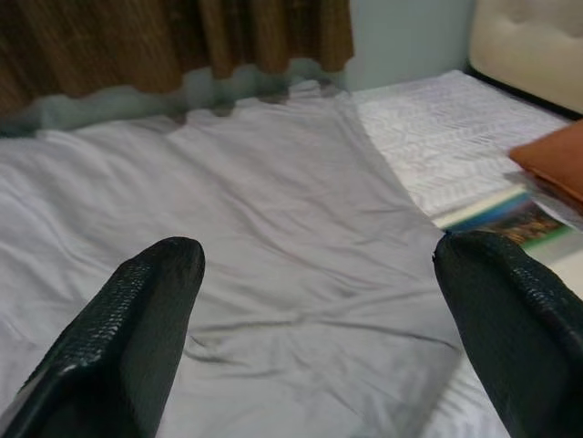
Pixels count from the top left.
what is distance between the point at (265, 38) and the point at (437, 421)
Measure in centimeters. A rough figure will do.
77 centimetres

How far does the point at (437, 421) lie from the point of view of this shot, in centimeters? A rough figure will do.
35 centimetres

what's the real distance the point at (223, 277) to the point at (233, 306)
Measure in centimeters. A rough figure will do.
5 centimetres

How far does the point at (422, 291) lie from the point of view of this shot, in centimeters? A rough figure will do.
40 centimetres

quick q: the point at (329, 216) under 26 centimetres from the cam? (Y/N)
N

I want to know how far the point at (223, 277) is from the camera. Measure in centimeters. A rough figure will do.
50 centimetres

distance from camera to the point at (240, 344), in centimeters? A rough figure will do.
38 centimetres

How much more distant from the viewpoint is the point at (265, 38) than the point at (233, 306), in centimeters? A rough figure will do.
35 centimetres

